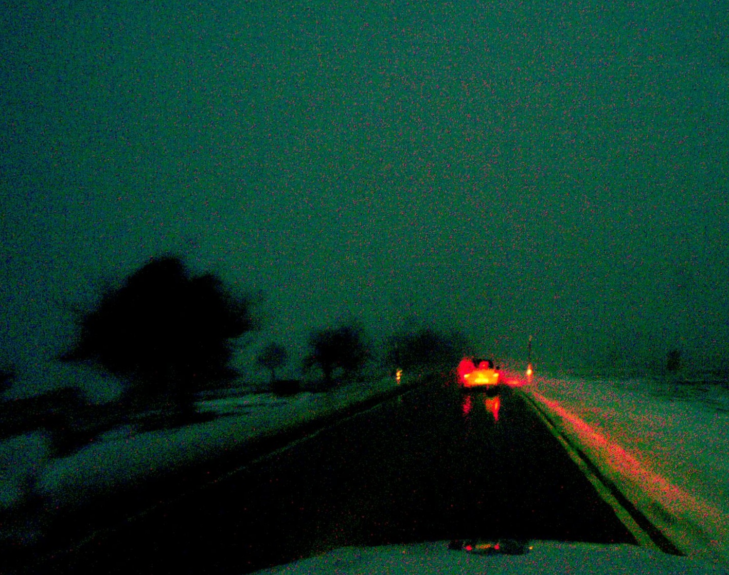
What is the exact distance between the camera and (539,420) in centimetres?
1032

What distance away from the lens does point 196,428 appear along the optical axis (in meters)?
12.5

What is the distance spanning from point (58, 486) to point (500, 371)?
17134mm

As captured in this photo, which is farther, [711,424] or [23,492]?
[711,424]

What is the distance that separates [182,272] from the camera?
14911 millimetres

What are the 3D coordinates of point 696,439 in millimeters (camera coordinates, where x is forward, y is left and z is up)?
(7325, -5698, -2544)

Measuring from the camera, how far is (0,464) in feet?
33.5

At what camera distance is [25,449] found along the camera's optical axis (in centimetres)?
1196

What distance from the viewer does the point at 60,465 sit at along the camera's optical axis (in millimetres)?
8878

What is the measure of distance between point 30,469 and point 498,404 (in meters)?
15.9

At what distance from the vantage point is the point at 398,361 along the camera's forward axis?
25685mm

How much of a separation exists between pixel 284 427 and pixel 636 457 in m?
6.86

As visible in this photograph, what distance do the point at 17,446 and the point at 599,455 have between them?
1241 cm

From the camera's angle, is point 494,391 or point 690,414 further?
point 494,391

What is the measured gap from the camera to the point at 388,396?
751 inches

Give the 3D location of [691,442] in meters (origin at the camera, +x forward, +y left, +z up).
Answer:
(7.12, -5.43, -2.53)

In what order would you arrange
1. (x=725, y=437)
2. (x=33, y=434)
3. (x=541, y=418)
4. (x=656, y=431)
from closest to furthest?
(x=725, y=437)
(x=656, y=431)
(x=541, y=418)
(x=33, y=434)

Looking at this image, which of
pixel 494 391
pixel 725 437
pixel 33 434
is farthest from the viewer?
pixel 494 391

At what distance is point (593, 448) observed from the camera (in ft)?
23.2

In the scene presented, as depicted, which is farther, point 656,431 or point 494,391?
point 494,391

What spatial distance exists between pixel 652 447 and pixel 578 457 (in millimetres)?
1265

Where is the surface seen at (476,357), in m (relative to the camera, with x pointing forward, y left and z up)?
(21.35, -4.99, -3.07)

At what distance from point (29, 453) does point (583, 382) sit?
23.9 metres
